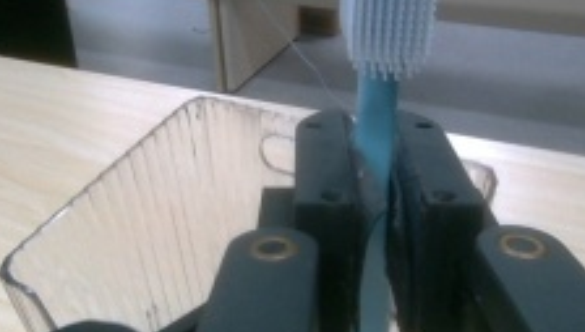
Question: Not the pixel distance, the real one: how far is the surface at (523, 48) from the surface at (129, 16)? Report lengths in centimetres. Round it. Number only.
Answer: 165

Question: So how far away from us is the surface at (523, 48) in this picture? Report lengths in centimetres. Round it. Number only.
Answer: 208

Question: I want to know how far the surface at (372, 179) is from the camera. Report lengths in centimetres. Round it. Number only.
Answer: 9

Question: From where this photo was taken, how far away is the surface at (90, 220)? Report lengths in centimetres. Round it. Number only.
Answer: 18

Question: Distance of the surface at (129, 16) from the lens? Report lengths in centimetres. Round it. Number only.
Answer: 247

Question: which of the surface at (74, 315) and the surface at (507, 9) does the camera see from farther away
Answer: surface at (507, 9)

Question: What distance is the surface at (398, 19) from the camera at? Report lengths in centimetres. Round it. Number only.
Answer: 8

